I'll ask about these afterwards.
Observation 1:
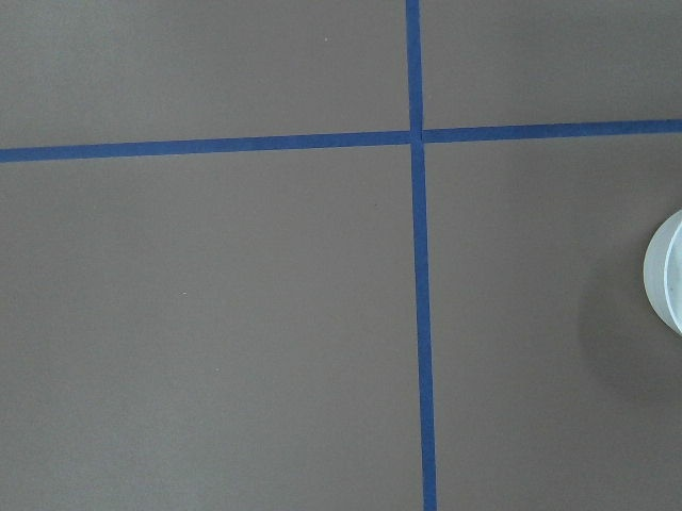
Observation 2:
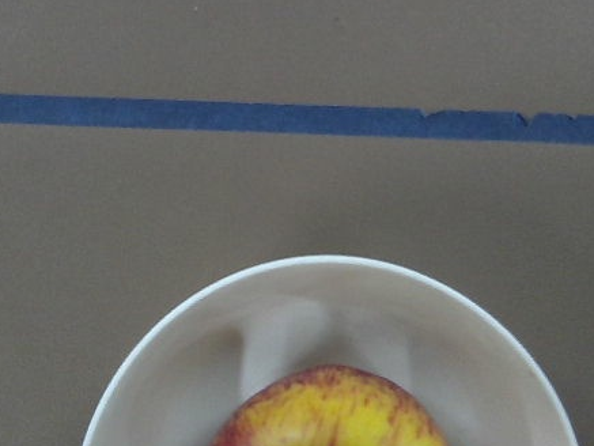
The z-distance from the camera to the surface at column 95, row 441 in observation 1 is 36 centimeters.
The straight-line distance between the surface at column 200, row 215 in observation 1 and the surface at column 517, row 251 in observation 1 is 23 centimeters.
